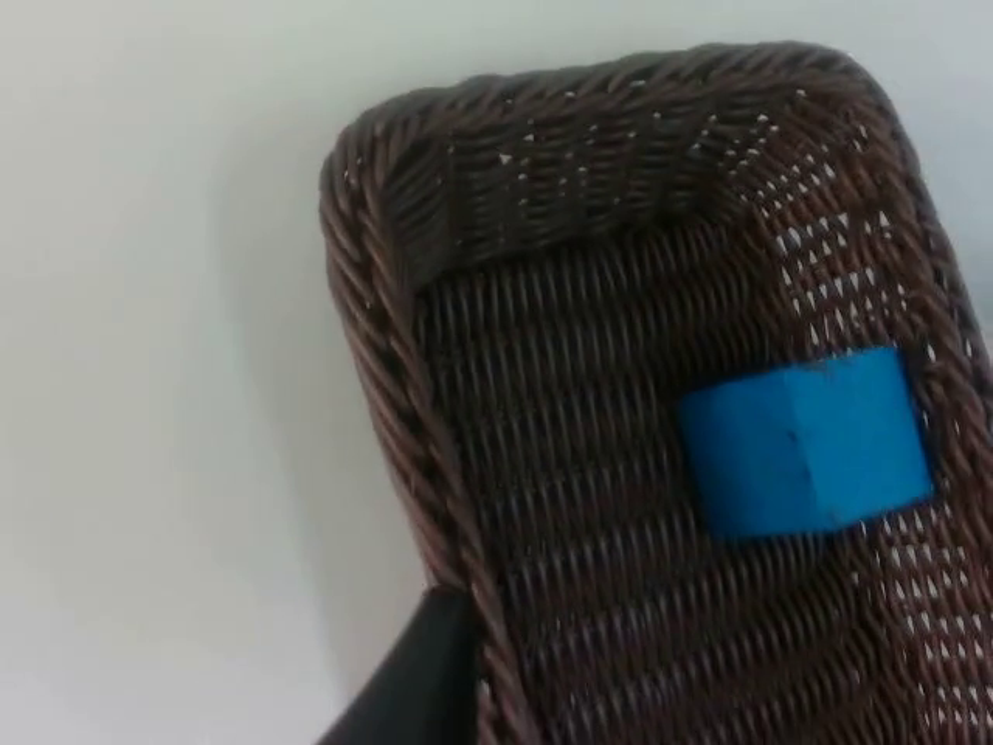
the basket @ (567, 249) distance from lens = 0.329m
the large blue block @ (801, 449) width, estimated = 0.049m
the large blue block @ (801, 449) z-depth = 0.280m
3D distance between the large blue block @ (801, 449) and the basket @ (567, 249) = 0.105m
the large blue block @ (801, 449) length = 0.070m
